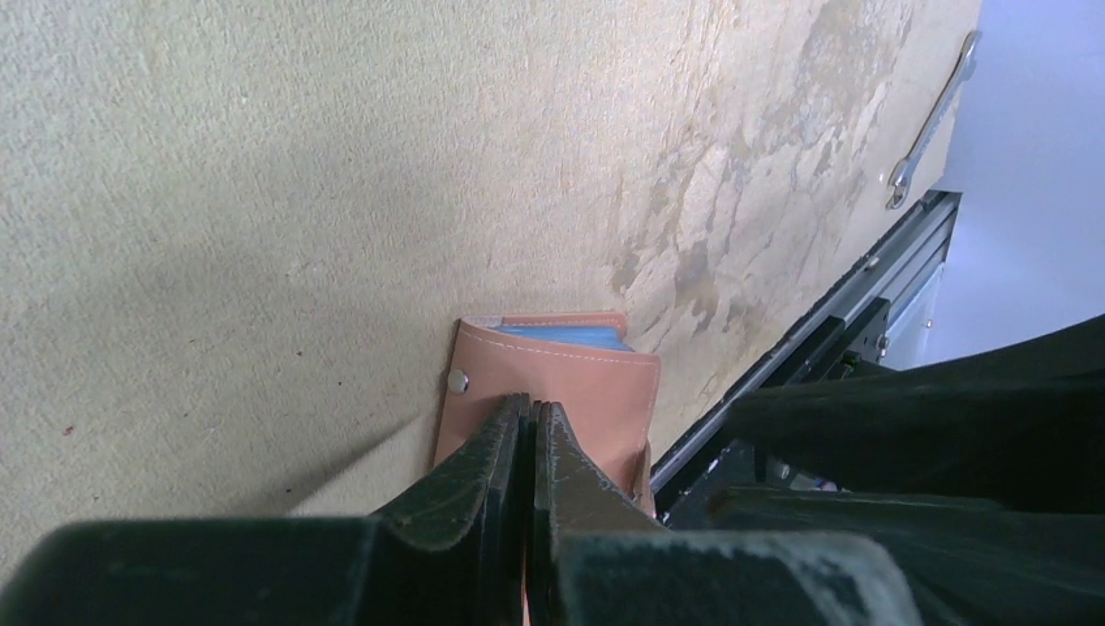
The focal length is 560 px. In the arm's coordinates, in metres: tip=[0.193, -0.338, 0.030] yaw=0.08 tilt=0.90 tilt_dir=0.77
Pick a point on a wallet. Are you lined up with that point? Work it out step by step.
Wallet: pixel (554, 357)
Going straight down, the gripper lands at: (478, 382)
Gap right in the image: about 0.013 m
Gap up in the image: about 0.010 m
Image right, in the arm's axes = (cos(yaw), sin(yaw)) = (cos(0.08), sin(0.08)) = (0.997, 0.080)
Image up, in the arm's axes = (-sin(yaw), cos(yaw)) = (-0.080, 0.997)
Move = gap right * image right + gap up * image up = 0.013 * (0.997, 0.080) + 0.010 * (-0.080, 0.997) = (0.012, 0.011) m
Target = tip + move = (0.193, -0.338) + (0.012, 0.011) = (0.205, -0.327) m
Length of the move = sqrt(0.012^2 + 0.011^2) = 0.016 m
Lined up (within 0.02 m)? 0.016 < 0.02, so yes
